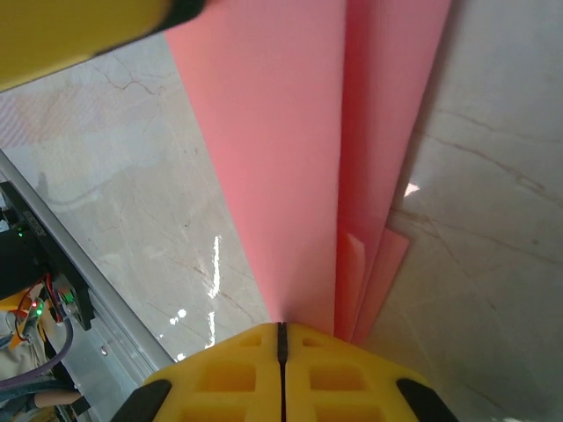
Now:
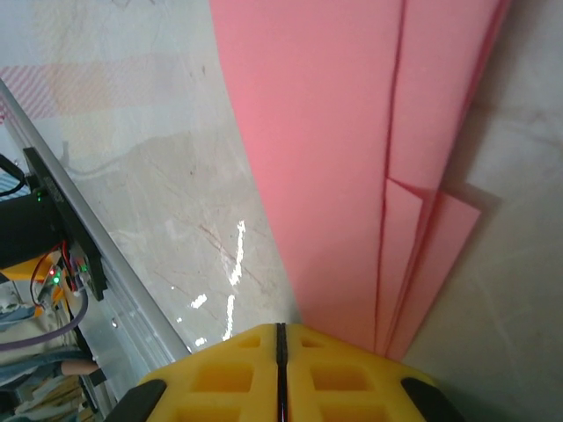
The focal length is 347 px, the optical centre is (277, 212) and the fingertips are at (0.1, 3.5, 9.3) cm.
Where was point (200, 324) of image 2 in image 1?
[183, 338]
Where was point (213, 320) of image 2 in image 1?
[195, 334]
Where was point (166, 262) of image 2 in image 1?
[148, 284]
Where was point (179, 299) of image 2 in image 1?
[163, 316]
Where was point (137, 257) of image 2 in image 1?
[120, 279]
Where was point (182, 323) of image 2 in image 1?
[165, 338]
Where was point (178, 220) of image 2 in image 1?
[160, 248]
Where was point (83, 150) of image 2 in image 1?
[61, 180]
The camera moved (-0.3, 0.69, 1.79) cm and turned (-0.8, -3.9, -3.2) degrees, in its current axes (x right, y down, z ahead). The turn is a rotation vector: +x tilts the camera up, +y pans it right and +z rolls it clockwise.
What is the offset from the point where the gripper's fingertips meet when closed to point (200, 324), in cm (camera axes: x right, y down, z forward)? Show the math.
Match in image 1: (183, 338)
Lens distortion: small
Corrected for the turn = (183, 338) rotated by (0.8, 3.9, 3.2) degrees = (202, 326)
Disparity in x = 202 − 200 = 2 px, too small to triangulate
Depth ≈ 15.2 cm
Right of the camera = (x − centre x) × depth ÷ focal length = (200 − 277) × 15.2 ÷ 347 = -3.4 cm
Down from the camera = (y − centre y) × depth ÷ focal length = (324 − 212) × 15.2 ÷ 347 = 4.9 cm
Offset = (right, down, depth) − fingertips = (-3.4, 4.9, 15.2) − (0.1, 3.5, 9.3) = (-3.5, 1.4, 5.9) cm
Between the fingers? no
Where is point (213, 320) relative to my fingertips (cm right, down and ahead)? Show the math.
Match in image 1: (195, 334)
Lens distortion: small
Corrected for the turn = (195, 334) rotated by (0.8, 3.9, 3.2) degrees = (214, 323)
Disparity in y = 323 − 320 = 3 px, too small to triangulate
Depth ≈ 13.8 cm
Right of the camera = (x − centre x) × depth ÷ focal length = (213 − 277) × 13.8 ÷ 347 = -2.5 cm
Down from the camera = (y − centre y) × depth ÷ focal length = (320 − 212) × 13.8 ÷ 347 = 4.3 cm
Offset = (right, down, depth) − fingertips = (-2.5, 4.3, 13.8) − (0.1, 3.5, 9.3) = (-2.6, 0.8, 4.5) cm
Between the fingers? no
